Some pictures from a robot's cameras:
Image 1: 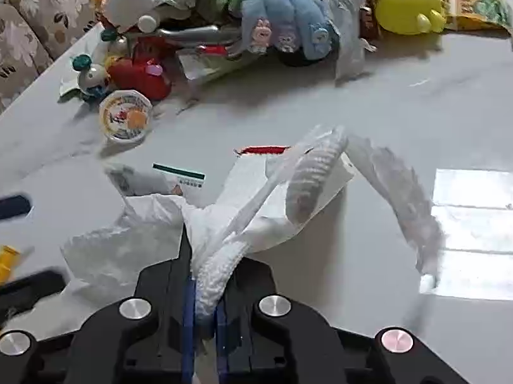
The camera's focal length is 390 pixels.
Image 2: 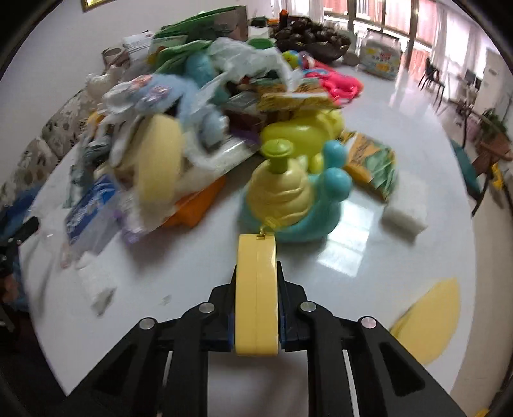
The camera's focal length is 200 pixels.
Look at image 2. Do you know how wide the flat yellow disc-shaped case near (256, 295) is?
I'd estimate 1.8 cm.
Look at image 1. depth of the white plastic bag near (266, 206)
It's about 11.3 cm away.
